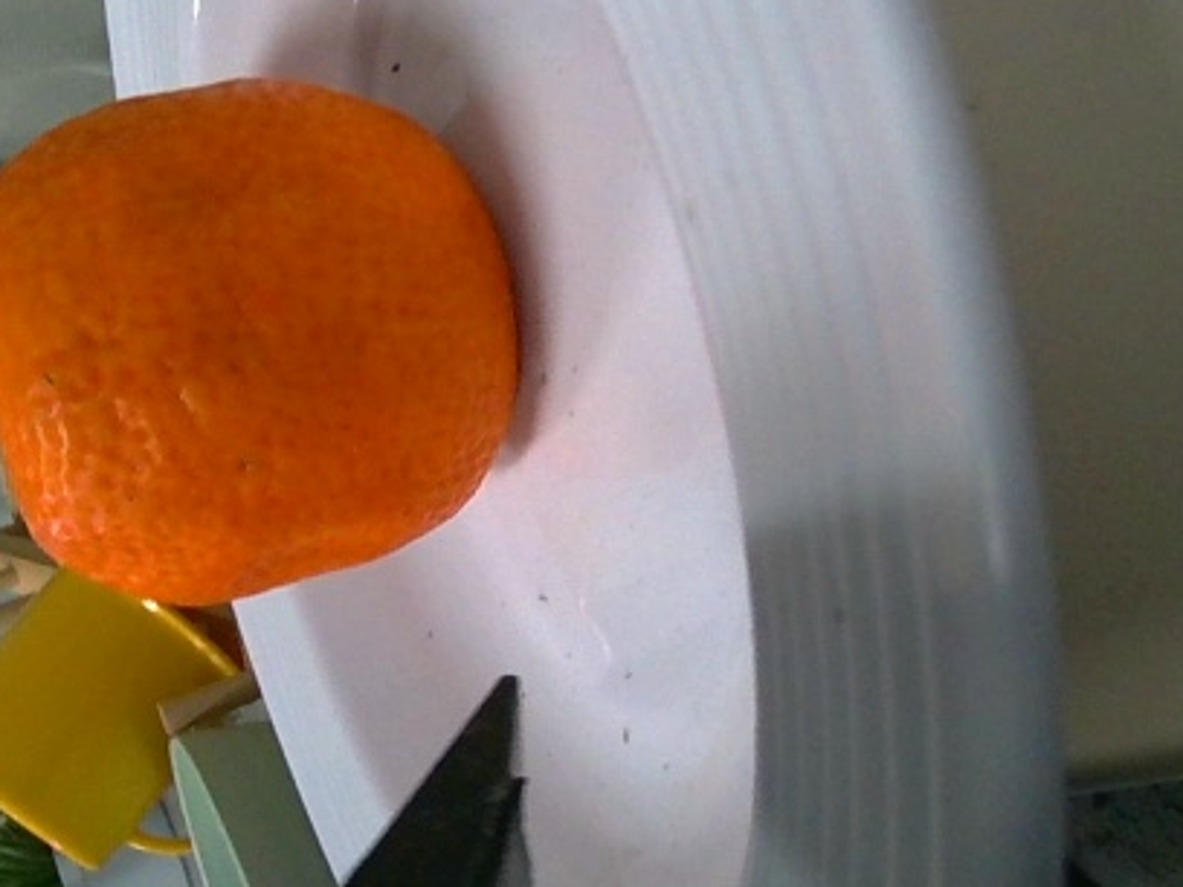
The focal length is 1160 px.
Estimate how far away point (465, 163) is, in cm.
16.0
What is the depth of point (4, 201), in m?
0.139
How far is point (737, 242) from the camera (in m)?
0.071
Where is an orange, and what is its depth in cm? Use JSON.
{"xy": [236, 329], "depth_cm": 13.2}
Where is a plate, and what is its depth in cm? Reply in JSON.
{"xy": [700, 749], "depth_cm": 15.1}
